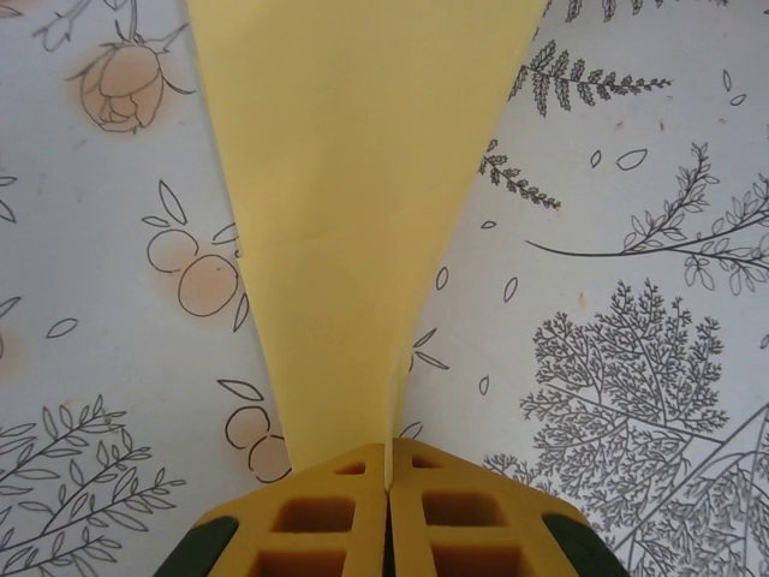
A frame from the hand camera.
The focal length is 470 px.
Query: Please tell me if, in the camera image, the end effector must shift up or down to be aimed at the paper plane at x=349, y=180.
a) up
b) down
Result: a
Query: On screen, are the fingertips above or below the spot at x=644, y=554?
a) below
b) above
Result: b
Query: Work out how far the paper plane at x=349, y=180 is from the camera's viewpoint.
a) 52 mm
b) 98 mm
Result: b
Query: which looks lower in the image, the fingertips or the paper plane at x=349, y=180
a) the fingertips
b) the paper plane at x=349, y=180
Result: a
